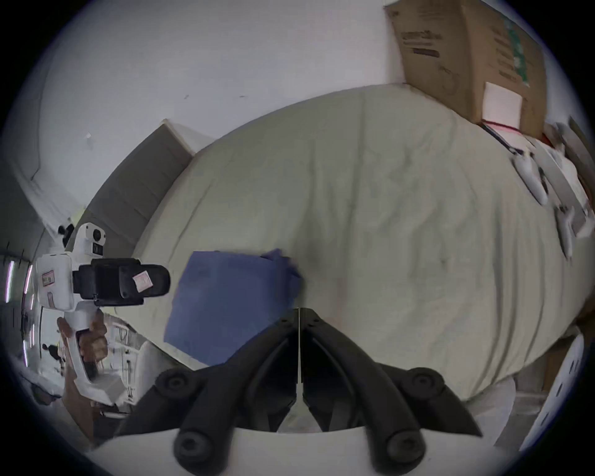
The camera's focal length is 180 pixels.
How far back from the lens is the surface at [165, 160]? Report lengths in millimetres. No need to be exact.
approx. 855 mm
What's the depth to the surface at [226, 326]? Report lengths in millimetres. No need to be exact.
approx. 218 mm
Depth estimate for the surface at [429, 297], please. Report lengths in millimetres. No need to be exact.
approx. 164 mm
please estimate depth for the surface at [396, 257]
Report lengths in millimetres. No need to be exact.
approx. 207 mm
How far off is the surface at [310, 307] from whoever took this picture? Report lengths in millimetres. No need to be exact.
approx. 216 mm
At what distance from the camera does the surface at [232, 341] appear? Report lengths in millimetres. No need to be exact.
approx. 203 mm
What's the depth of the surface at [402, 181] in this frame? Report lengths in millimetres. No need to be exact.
approx. 265 mm
